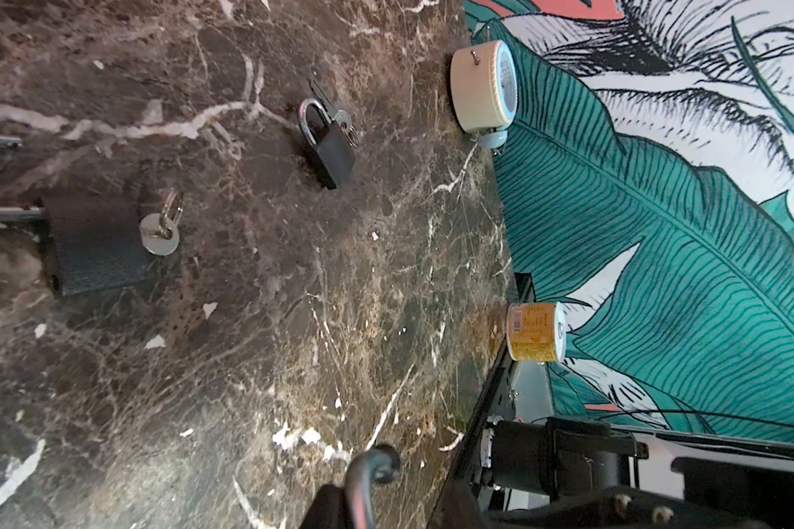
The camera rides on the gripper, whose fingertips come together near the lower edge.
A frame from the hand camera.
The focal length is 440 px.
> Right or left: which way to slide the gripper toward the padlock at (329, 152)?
Left, as far as I can tell.
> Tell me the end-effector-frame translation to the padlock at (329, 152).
It's 0.033 metres to the left, 0.020 metres up and 0.207 metres forward.
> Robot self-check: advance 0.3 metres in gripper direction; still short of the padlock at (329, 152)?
Nope.
